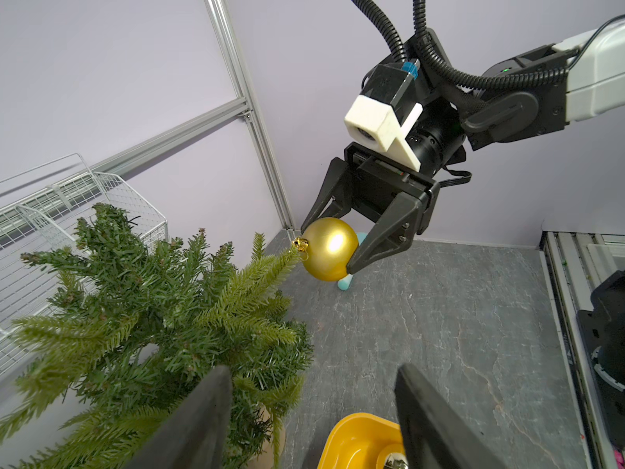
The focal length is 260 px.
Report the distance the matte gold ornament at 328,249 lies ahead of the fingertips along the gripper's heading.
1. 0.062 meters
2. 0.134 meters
2
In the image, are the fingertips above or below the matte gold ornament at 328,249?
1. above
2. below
2
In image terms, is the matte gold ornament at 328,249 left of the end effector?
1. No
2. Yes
1
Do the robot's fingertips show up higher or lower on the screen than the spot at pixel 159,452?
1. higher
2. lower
1
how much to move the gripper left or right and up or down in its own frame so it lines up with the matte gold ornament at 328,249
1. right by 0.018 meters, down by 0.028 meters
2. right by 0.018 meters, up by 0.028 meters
1
